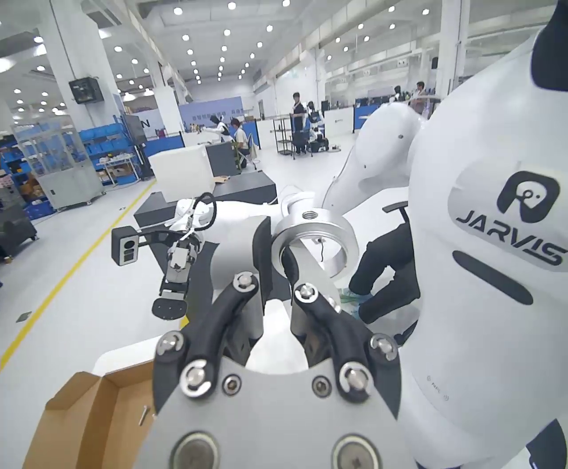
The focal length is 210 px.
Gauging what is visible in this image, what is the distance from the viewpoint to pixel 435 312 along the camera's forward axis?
272mm

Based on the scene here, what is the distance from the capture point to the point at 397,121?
0.305 meters

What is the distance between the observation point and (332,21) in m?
5.584

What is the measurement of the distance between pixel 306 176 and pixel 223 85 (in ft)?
16.084

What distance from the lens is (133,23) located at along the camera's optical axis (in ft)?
15.800

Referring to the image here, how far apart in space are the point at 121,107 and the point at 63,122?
1431 millimetres

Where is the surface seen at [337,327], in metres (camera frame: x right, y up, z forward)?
(0.022, -0.032, 0.075)

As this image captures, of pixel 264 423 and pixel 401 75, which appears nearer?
pixel 264 423

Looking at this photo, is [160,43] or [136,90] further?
[136,90]

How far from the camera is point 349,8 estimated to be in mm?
5211

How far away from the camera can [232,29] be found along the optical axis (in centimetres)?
578.3

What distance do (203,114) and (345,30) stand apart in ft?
15.592

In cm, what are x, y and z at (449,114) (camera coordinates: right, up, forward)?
(18.0, 12.7, 20.8)

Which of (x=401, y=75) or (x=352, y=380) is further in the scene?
(x=401, y=75)

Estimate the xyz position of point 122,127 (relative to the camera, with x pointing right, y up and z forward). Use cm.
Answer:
(-398.3, 282.9, 524.4)

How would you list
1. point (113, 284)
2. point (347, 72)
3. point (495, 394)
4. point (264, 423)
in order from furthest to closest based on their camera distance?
point (347, 72)
point (113, 284)
point (495, 394)
point (264, 423)

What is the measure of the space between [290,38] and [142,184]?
6091 mm

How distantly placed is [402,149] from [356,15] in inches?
308.69

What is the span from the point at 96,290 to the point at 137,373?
6.979 feet

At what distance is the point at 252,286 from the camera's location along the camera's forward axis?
0.276ft

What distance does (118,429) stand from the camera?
441 mm

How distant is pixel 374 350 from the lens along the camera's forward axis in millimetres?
72

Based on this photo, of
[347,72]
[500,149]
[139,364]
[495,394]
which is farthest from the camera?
[347,72]
